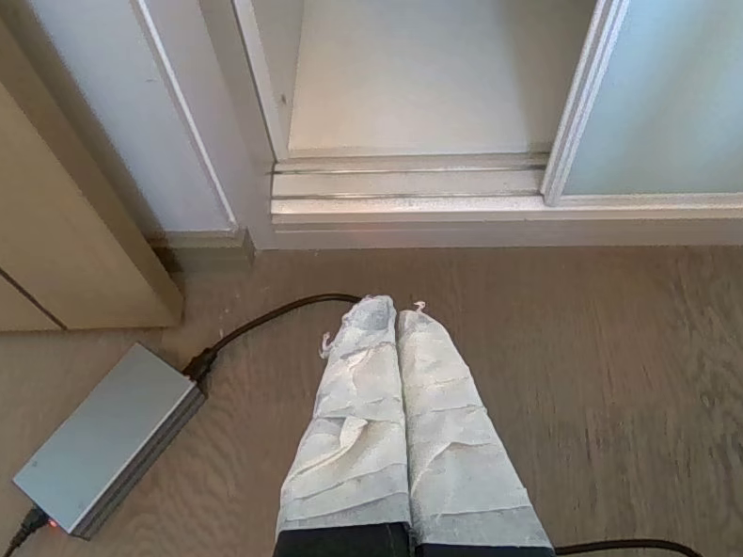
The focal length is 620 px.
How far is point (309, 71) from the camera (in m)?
0.898
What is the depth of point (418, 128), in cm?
83.7
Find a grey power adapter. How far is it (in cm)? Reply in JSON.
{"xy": [99, 453], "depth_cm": 68.4}
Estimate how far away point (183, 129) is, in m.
0.620
